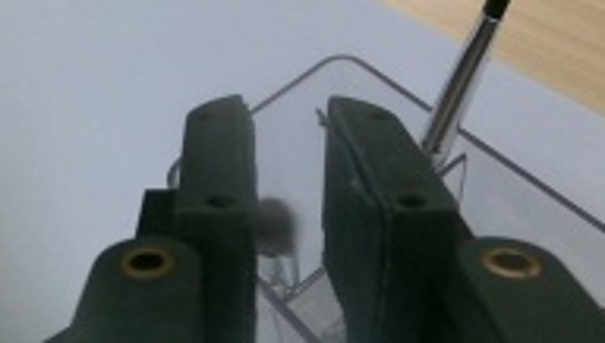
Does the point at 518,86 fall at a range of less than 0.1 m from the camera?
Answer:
no
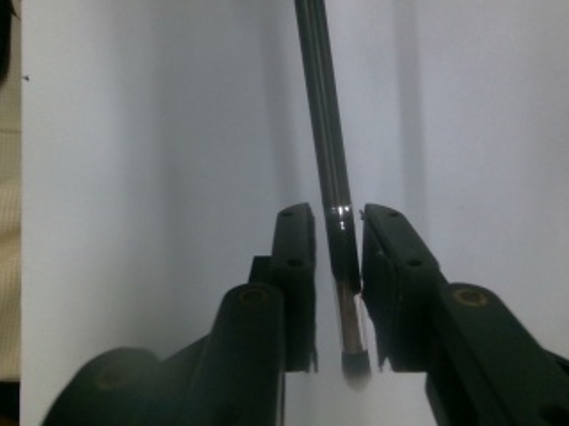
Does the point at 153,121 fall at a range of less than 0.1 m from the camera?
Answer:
no
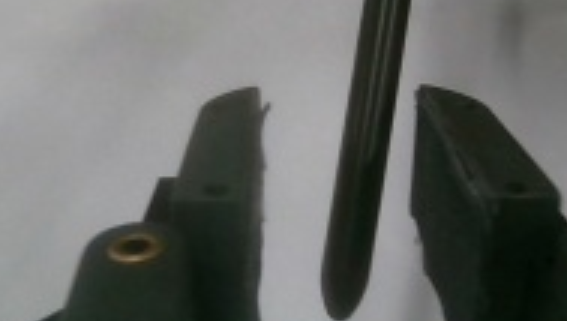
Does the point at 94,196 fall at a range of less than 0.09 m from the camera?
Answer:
no
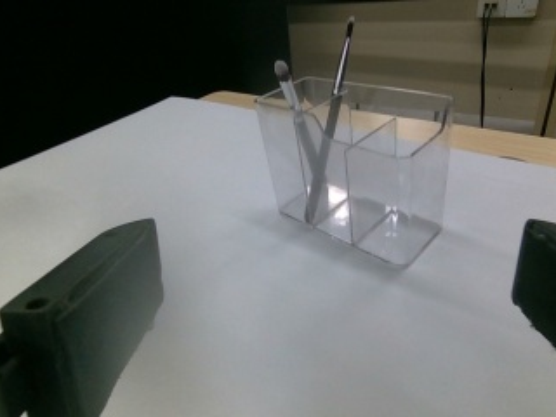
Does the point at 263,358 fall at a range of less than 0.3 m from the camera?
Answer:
yes
